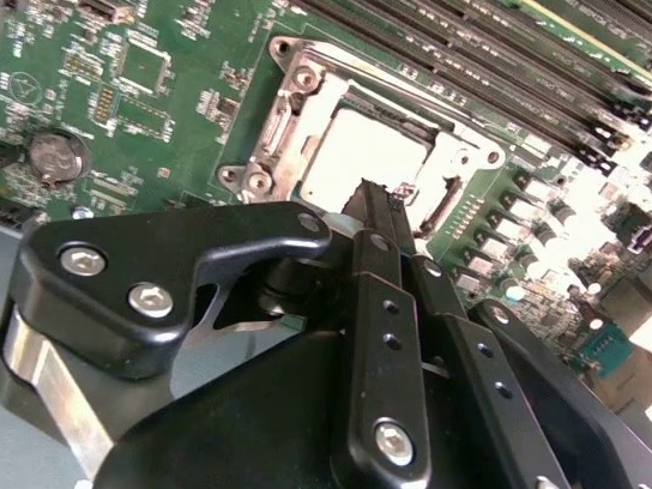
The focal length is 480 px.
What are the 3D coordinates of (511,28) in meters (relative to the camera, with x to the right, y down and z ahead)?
(0.066, -0.077, 0.166)

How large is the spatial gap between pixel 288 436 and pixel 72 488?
109 millimetres

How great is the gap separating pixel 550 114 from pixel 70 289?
0.176m

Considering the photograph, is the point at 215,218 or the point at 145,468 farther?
the point at 215,218

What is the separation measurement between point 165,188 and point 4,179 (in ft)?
0.229

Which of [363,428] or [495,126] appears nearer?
[363,428]

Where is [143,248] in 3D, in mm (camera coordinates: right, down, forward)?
(-31, 1, 82)

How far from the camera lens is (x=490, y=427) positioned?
2.93 inches

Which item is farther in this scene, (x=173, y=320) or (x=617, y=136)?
(x=617, y=136)

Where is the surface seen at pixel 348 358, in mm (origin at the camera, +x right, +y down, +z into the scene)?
(4, 19, 78)

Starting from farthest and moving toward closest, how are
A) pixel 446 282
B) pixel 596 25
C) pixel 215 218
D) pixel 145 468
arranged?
pixel 596 25
pixel 446 282
pixel 215 218
pixel 145 468

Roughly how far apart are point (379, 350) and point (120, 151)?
0.160 metres

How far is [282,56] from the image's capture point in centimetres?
17.5

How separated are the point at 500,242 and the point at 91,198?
178 mm

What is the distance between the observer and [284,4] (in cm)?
16.7

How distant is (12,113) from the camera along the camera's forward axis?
19.0cm

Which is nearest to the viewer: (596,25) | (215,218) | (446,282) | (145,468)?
(145,468)

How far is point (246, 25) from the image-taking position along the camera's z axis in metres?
0.171

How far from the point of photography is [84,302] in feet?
0.223

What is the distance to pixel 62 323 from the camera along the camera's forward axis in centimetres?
7.0

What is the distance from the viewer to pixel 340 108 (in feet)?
0.583

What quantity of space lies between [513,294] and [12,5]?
0.229 meters

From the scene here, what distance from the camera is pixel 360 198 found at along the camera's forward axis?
0.489 ft
